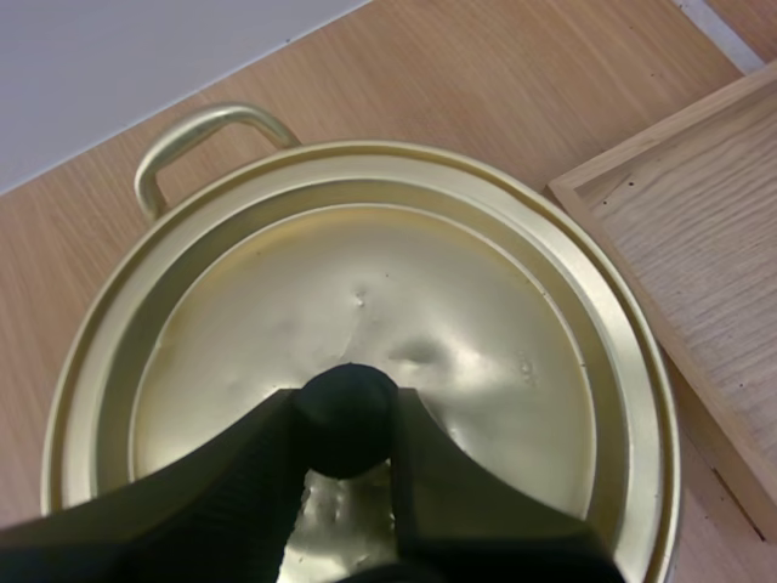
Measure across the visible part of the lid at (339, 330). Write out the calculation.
Real span ~ 16.4 cm
Edge pixels: (96, 301), (664, 371)
Span in pixels = sqrt((664 - 96)**2 + (371 - 301)**2) = 572 px
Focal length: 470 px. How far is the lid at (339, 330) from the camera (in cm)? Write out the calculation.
Distance = focal length * real span / span in pixels = 470 * 16.4 / 572 = 13.5 cm
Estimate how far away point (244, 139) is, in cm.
23.9
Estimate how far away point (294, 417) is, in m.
0.118
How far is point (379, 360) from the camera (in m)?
0.137
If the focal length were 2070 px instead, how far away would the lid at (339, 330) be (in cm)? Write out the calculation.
Distance = focal length * real span / span in pixels = 2070 * 16.4 / 572 = 59.3 cm
